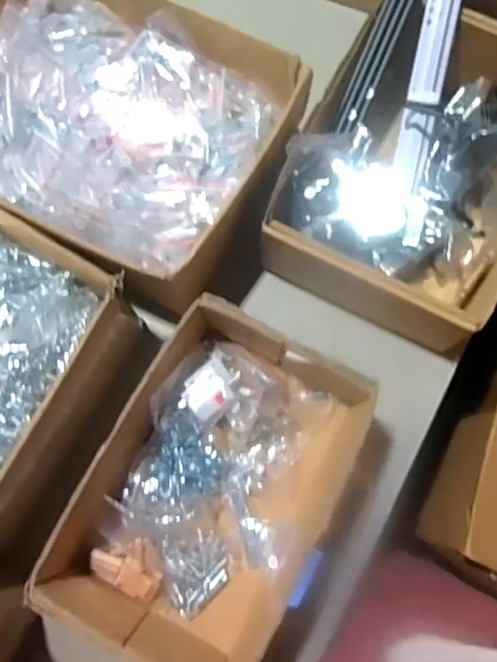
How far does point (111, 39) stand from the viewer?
56.1 centimetres

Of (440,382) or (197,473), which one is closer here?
(197,473)

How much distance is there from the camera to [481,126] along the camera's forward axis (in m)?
0.507

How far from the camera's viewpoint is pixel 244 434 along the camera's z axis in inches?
19.54

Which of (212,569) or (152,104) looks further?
(152,104)

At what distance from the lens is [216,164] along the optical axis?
21.39 inches

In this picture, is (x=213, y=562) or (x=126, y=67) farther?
(x=126, y=67)

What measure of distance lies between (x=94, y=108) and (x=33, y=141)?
2.50 inches

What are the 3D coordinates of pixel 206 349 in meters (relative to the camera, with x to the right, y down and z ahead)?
(-0.038, 0.016, 0.520)

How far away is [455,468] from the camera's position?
0.676 m

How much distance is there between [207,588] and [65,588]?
11.2 cm

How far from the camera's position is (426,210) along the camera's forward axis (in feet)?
1.714

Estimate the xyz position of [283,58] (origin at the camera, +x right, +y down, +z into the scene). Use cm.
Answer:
(3.2, -25.2, 51.2)

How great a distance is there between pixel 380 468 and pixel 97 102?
0.437m

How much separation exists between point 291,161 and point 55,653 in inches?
19.04

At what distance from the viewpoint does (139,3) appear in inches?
21.42

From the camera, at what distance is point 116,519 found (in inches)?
18.91

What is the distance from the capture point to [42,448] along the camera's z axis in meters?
0.481

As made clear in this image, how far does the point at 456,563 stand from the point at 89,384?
0.455m

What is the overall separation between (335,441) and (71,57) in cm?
44.3

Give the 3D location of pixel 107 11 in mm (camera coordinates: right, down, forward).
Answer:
(-143, -323, 561)
